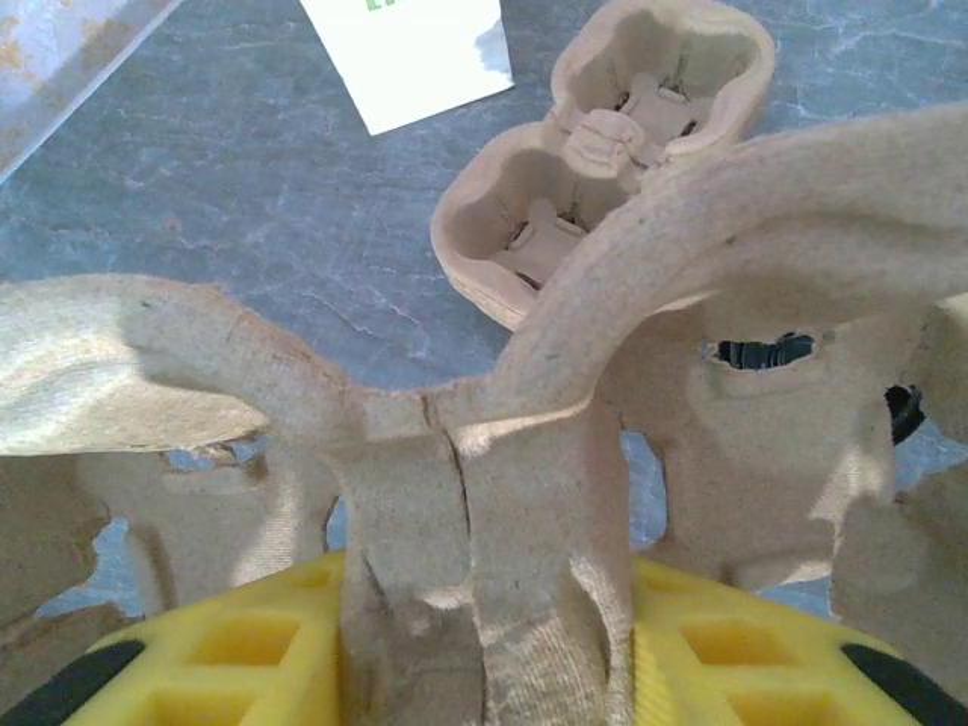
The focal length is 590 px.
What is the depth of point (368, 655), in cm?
6.5
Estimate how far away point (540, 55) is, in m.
0.426
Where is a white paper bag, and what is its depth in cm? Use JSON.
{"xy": [415, 59], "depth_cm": 37.5}
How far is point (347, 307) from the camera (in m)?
0.380
